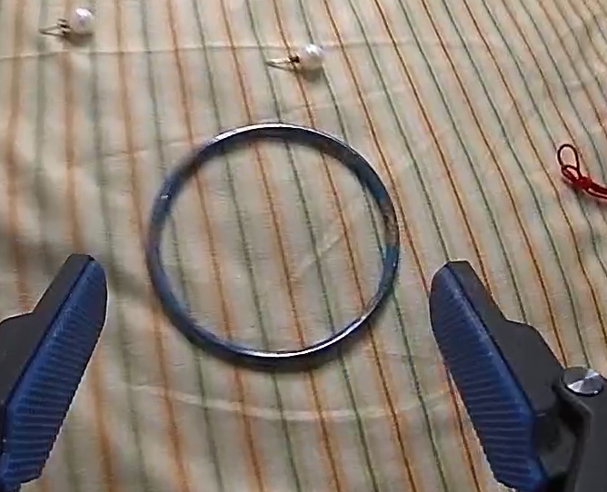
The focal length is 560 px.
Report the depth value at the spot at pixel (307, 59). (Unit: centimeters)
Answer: 17.3 centimeters
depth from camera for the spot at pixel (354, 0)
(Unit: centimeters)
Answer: 18.9 centimeters
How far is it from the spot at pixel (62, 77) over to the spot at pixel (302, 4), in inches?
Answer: 3.5 inches
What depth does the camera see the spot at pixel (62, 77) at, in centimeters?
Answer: 16.1 centimeters
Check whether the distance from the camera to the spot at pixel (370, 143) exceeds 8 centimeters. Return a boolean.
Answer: true
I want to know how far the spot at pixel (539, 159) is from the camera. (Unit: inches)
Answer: 7.0 inches
